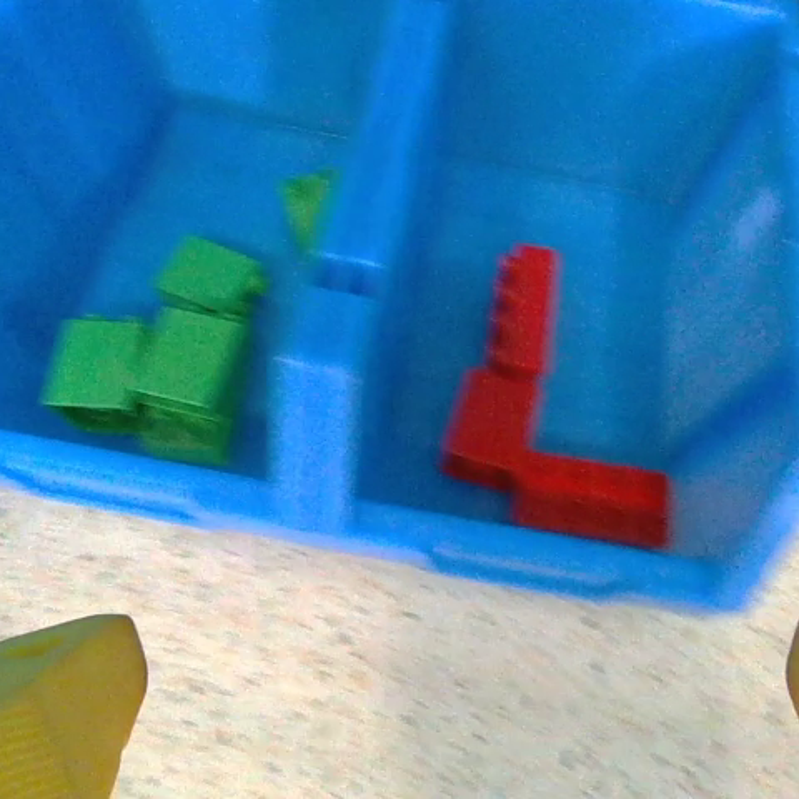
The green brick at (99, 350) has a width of 3.4 centimeters.
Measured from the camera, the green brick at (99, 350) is 26.2 centimeters away.
